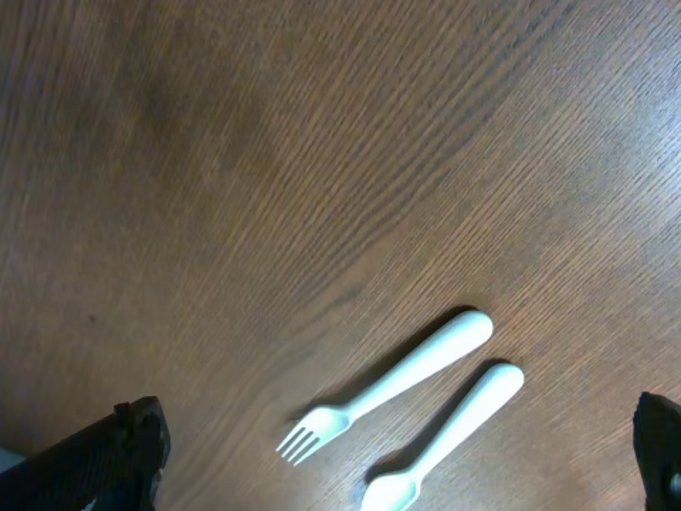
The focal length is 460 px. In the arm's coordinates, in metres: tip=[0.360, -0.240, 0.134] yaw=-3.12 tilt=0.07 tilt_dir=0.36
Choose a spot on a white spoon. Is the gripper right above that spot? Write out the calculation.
White spoon: at (395, 490)
Spot straight below the gripper: (408, 199)
Error right in the picture ≈ -0.004 m
Error up in the picture ≈ -0.204 m
Picture right, in the arm's axes = (cos(yaw), sin(yaw)) = (cos(-3.12), sin(-3.12)) = (-1.000, -0.022)
Picture up, in the arm's axes = (-sin(yaw), cos(yaw)) = (0.022, -1.000)
Move = error right × picture right + error up × picture up = -0.004 × (-1.000, -0.022) + (-0.204) × (0.022, -1.000) = (0.000, 0.204) m
Target = tip + move = (0.360, -0.240) + (0.000, 0.204) = (0.360, -0.036) m
Distance to move = √(0.000² + 0.204²) = 0.204 m
Lined up (within 0.02 m)? 0.204 ≥ 0.02, so no
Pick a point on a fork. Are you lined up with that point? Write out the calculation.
Fork: at (467, 331)
Spot straight below the gripper: (408, 199)
Error right in the picture ≈ 0.033 m
Error up in the picture ≈ -0.072 m
Picture right, in the arm's axes = (cos(yaw), sin(yaw)) = (cos(-3.12), sin(-3.12)) = (-1.000, -0.022)
Picture up, in the arm's axes = (-sin(yaw), cos(yaw)) = (0.022, -1.000)
Move = error right × picture right + error up × picture up = 0.033 × (-1.000, -0.022) + (-0.072) × (0.022, -1.000) = (-0.035, 0.071) m
Target = tip + move = (0.360, -0.240) + (-0.035, 0.071) = (0.325, -0.169) m
Distance to move = √((-0.035)² + 0.071²) = 0.079 m
Lined up (within 0.02 m)? 0.079 ≥ 0.02, so no
